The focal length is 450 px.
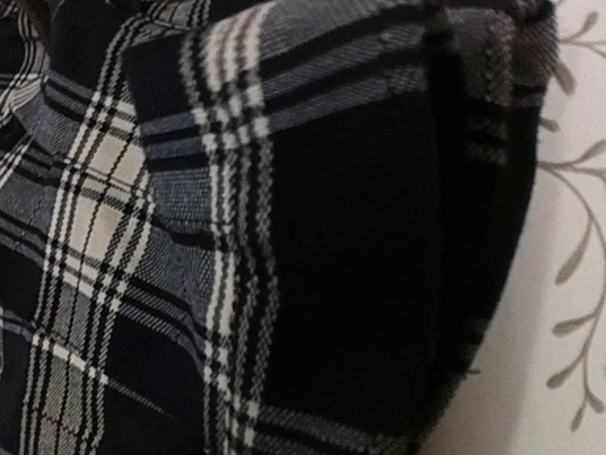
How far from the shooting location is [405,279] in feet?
0.247

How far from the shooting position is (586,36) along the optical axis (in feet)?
0.250

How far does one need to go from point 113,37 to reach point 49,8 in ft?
0.333

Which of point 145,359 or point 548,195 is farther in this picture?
point 145,359

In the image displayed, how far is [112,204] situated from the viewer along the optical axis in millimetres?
129

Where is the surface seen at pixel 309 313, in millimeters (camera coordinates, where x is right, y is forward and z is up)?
(1, 79, -15)

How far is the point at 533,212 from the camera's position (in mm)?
82

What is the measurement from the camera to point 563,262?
7.8cm

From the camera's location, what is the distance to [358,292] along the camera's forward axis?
77 millimetres

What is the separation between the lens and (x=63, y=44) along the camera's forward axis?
0.139 meters

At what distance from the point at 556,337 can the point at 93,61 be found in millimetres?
157

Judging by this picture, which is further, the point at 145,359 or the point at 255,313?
the point at 145,359

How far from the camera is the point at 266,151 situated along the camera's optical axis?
81 mm

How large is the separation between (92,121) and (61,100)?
0.067 feet

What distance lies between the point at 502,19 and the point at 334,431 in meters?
0.084

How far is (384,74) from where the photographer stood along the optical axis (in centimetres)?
7.0

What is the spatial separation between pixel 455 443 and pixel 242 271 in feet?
0.194

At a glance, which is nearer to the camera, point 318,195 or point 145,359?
point 318,195

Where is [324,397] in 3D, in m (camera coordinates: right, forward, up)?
(0.004, 0.076, -0.030)

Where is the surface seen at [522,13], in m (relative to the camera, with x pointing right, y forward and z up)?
(0.046, 0.079, 0.044)

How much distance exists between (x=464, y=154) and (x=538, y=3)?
4.1 cm
